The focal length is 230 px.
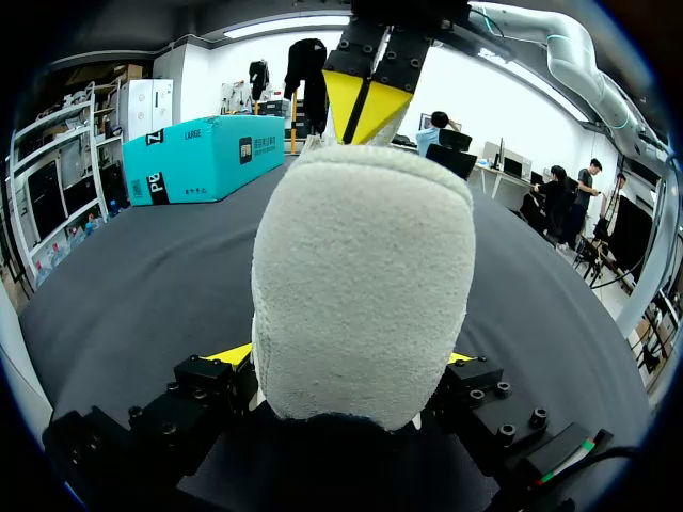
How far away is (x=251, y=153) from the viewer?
436 mm

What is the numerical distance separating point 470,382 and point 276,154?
2.222 ft

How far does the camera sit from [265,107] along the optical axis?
7.136ft

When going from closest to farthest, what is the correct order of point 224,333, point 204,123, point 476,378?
point 476,378 → point 224,333 → point 204,123

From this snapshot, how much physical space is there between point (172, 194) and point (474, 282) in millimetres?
512

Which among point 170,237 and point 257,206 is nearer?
point 170,237

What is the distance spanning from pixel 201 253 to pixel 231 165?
0.776ft

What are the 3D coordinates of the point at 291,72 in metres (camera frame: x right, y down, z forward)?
(-0.421, -1.663, 1.427)

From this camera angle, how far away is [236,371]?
7.2cm

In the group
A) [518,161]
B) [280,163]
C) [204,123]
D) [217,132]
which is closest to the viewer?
[204,123]

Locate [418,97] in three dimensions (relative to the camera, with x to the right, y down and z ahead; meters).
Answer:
(1.070, -2.217, 2.323)

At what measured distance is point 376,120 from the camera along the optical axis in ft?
0.283

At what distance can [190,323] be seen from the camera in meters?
0.138

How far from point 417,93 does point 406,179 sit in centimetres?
334.1

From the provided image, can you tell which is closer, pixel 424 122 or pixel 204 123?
pixel 204 123

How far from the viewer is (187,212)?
1.017ft

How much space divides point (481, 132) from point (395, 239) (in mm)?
3736

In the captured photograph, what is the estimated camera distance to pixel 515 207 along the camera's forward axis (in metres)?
2.962

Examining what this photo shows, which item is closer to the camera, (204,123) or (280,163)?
(204,123)

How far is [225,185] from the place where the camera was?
0.364 meters

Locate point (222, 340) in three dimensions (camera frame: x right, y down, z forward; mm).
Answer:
(-80, 54, 132)

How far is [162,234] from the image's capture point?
247 mm

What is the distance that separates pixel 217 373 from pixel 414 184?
0.271 feet
